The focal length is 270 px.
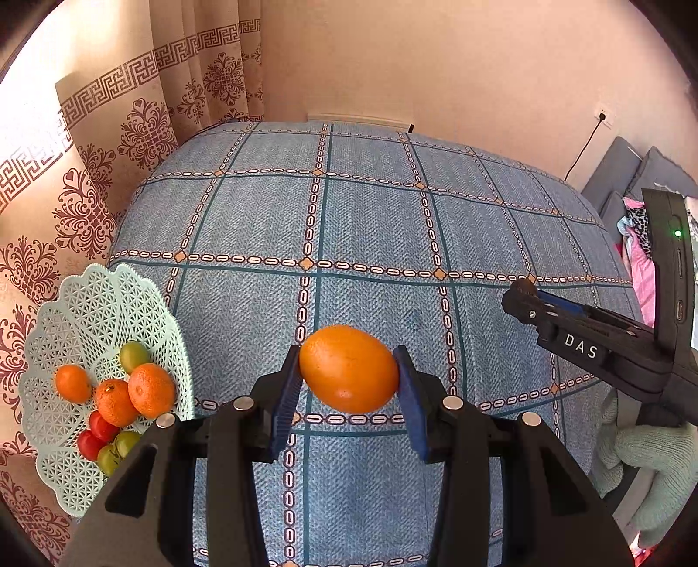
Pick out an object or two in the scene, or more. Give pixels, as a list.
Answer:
- basket (87, 314)

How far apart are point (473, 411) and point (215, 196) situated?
306mm

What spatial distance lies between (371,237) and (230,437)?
22.7 centimetres

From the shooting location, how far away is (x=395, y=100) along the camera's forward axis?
2.703 ft

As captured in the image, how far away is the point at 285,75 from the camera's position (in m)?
0.727

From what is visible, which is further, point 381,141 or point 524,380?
point 381,141

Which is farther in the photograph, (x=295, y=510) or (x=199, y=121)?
(x=199, y=121)

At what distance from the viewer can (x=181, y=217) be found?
24.9 centimetres

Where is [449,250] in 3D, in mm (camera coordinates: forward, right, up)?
(264, 108, 38)

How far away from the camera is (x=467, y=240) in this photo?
272mm

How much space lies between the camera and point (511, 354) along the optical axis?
0.216 metres

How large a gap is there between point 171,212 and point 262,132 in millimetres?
202

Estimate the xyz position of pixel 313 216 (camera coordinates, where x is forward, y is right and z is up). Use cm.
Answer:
(26.3, -3.3, 7.0)

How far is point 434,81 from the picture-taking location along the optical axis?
733 mm

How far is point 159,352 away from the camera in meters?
0.170

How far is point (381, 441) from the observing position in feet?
0.563

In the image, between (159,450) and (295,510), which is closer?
(159,450)

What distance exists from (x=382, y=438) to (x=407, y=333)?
0.293 feet
